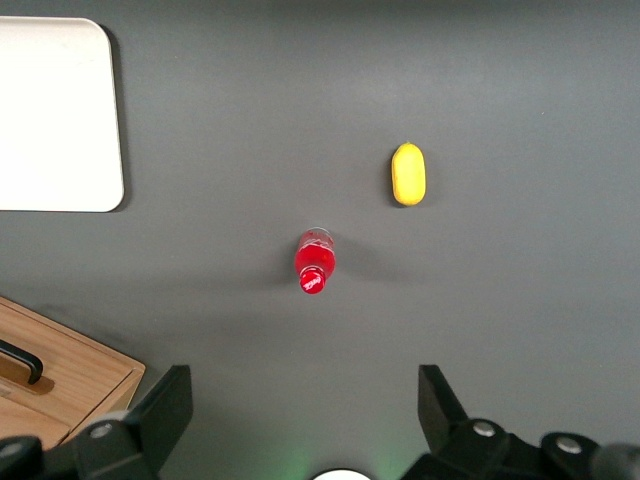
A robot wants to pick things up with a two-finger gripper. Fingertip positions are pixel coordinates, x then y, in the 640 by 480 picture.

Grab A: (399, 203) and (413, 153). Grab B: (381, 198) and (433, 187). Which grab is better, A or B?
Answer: B

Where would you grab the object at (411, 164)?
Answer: [[383, 175], [427, 173]]

